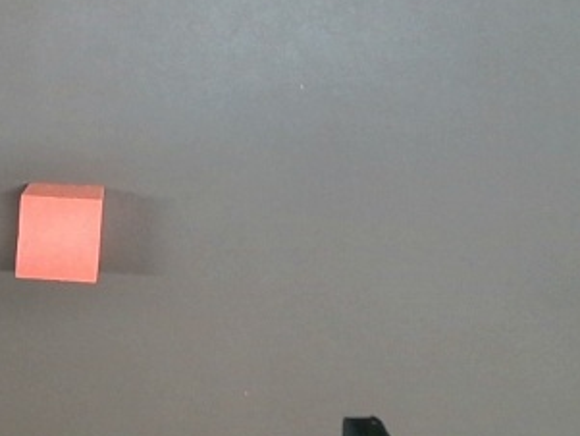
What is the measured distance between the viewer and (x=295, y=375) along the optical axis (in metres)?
0.645

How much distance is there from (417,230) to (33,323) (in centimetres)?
32.4

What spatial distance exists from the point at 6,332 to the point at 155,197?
16.4 cm

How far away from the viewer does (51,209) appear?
519 millimetres

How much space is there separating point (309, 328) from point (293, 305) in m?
0.024

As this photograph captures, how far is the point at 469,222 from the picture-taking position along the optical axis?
64.9cm

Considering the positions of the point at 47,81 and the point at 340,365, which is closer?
the point at 47,81

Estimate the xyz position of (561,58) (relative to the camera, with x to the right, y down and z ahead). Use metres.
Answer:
(0.219, -0.131, 0.637)

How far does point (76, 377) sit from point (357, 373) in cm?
23.5

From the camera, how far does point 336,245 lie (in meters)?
0.630

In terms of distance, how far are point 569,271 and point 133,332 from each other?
1.213 feet

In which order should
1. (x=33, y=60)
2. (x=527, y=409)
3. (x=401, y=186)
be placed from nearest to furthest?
1. (x=33, y=60)
2. (x=401, y=186)
3. (x=527, y=409)

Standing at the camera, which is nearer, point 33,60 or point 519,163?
point 33,60

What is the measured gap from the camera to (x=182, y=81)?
1.898ft

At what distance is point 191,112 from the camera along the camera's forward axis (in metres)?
0.585

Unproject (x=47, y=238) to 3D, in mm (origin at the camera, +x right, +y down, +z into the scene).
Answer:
(-175, 15, 522)

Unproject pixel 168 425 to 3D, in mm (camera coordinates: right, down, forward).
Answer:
(-103, 173, 631)

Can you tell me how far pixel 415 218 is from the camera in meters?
0.639

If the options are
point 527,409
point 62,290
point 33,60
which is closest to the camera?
point 33,60

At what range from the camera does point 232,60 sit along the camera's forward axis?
583 mm

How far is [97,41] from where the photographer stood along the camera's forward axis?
559 mm

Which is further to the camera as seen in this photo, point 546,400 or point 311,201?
point 546,400

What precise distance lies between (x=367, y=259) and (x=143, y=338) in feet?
0.641
